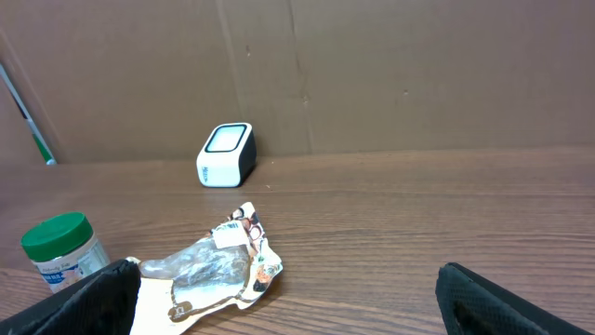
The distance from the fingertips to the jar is 36.5 centimeters.
